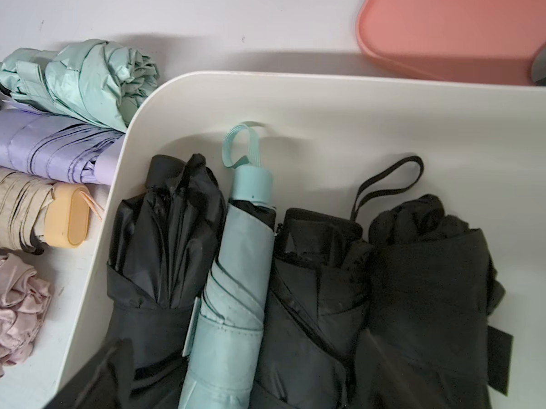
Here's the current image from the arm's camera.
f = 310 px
The mint umbrella seen at [228, 284] — how far ahead of the fingertips along the approach axis?
69 millimetres ahead.
How far left or right of the fingertips is the mint umbrella seen at [228, 284]?
That's 8 millimetres to the left.
